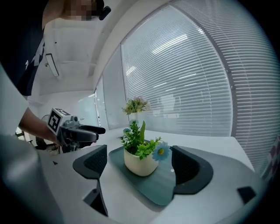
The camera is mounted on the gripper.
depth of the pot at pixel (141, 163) about 16.7 cm
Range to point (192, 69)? about 35.4 cm
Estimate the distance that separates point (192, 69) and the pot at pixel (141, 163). about 61.9 cm
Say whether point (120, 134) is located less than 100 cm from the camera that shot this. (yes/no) yes
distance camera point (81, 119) about 253.0 cm
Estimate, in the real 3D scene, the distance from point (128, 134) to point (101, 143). about 37.9 cm
